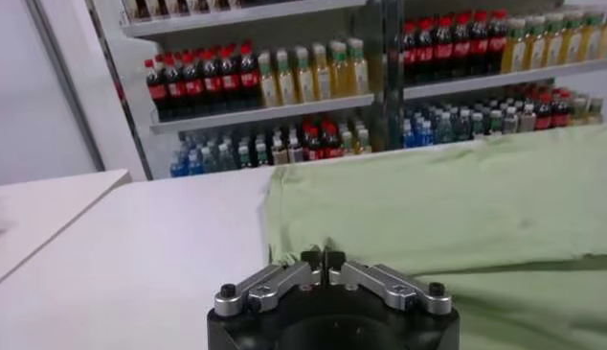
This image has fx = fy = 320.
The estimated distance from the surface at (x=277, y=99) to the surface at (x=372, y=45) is 410mm.
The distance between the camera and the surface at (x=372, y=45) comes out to 1163mm.
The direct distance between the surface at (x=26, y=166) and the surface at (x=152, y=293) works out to 2294mm.
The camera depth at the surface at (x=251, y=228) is 347mm.
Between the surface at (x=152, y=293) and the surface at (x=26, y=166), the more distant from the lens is the surface at (x=26, y=166).
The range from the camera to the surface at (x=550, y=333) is 199mm.
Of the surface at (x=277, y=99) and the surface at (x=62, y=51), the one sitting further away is the surface at (x=62, y=51).
